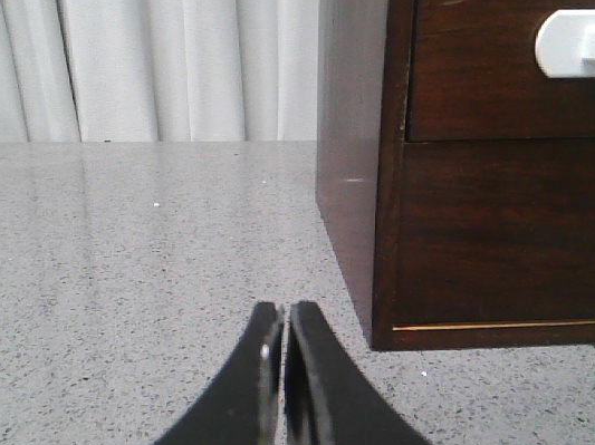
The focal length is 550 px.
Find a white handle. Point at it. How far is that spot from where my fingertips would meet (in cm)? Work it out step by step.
Where the fingertips would meet: at (283, 341), depth ~ 11.6 cm
White handle: at (591, 42), depth ~ 24.5 cm
Forward = object depth - fingertip depth = 24.5 - 11.6 = 12.9 cm
Right of the fingertips ~ 13.5 cm
Down from the fingertips ~ -9.6 cm
Total distance = sqrt(forward**2 + right**2 + down**2) = sqrt(12.9**2 + 13.5**2 + (-9.6)**2) = 21.0 cm
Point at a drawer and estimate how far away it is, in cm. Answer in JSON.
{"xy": [479, 85], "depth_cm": 25.8}
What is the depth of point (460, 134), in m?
0.265
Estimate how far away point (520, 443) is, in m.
0.238
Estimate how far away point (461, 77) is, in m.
0.257
